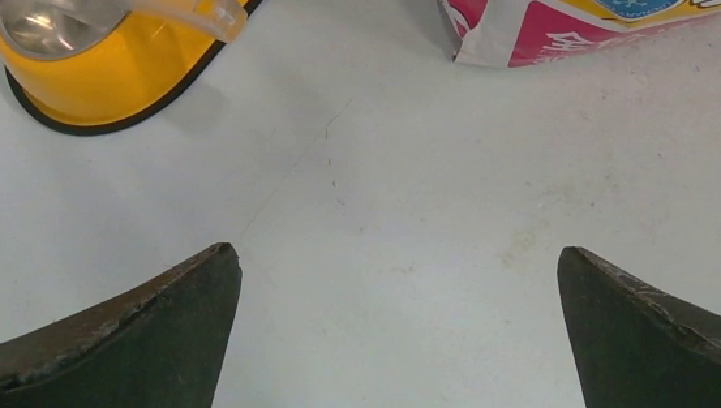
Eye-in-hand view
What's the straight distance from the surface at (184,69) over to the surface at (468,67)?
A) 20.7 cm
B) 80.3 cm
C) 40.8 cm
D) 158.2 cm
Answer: A)
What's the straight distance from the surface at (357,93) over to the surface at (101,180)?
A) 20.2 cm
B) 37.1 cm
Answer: A)
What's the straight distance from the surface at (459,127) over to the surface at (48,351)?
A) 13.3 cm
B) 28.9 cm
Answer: B)
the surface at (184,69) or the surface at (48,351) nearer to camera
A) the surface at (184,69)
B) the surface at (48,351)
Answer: B)
